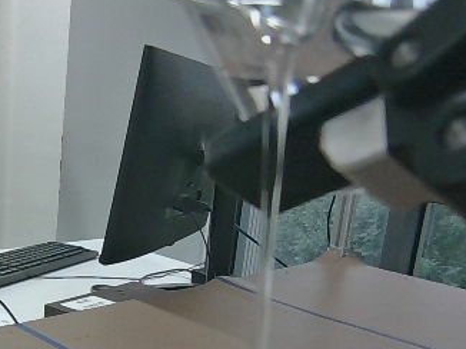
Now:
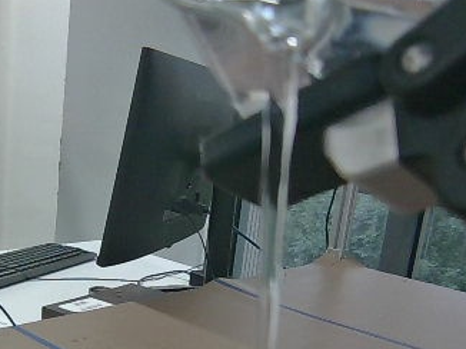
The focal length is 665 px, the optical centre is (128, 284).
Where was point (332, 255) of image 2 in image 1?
[333, 253]
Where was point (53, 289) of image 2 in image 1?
[55, 287]
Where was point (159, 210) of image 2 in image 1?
[161, 209]
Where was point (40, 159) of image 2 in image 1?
[42, 158]
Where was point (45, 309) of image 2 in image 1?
[47, 307]
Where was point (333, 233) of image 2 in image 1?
[335, 232]
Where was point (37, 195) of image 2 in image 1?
[39, 194]
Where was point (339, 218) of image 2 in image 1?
[340, 216]
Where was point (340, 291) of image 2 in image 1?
[342, 289]
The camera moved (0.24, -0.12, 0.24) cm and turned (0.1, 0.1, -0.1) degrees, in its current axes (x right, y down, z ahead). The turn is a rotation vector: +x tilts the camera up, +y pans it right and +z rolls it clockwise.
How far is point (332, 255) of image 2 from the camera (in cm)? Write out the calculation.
Match in image 1: (333, 253)
Lens distortion: small
Without the rotation = (333, 253) rotated by (-0.1, -0.1, 0.1) degrees = (332, 255)
Disparity in x = 332 − 332 = 0 px, too small to triangulate
Estimated depth ≈ 133.3 cm
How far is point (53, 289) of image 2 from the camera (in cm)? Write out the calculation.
Match in image 1: (55, 287)
Lens distortion: small
Without the rotation = (55, 287) rotated by (-0.1, -0.1, 0.1) degrees = (54, 288)
Disparity in x = 54 − 53 = 1 px, too small to triangulate
Estimated depth ≈ 134.1 cm
